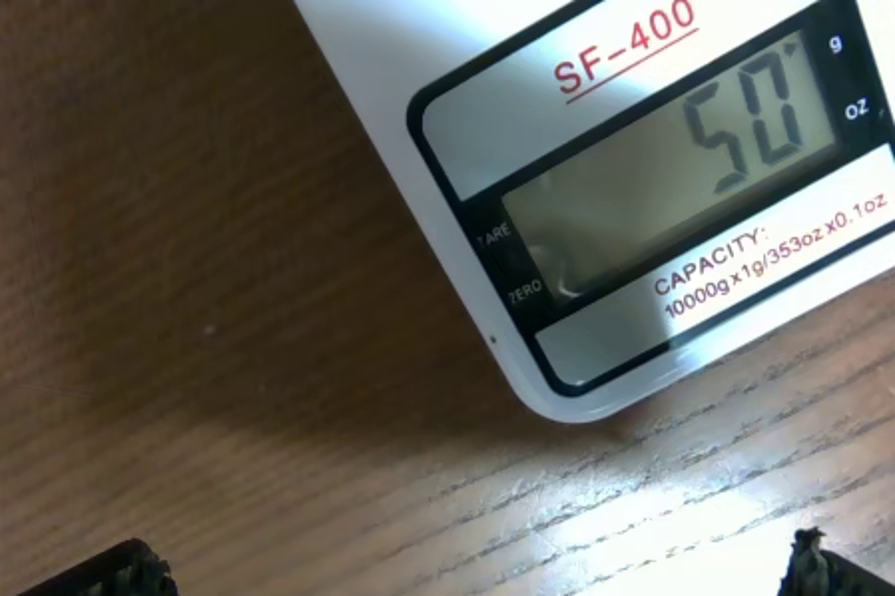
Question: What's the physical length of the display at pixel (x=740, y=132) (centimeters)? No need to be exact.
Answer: 5 centimeters

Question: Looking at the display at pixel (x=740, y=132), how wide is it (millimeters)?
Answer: 20 millimeters

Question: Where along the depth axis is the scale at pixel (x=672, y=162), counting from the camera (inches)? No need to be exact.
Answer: 4 inches

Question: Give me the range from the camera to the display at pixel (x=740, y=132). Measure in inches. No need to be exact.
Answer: 4 inches

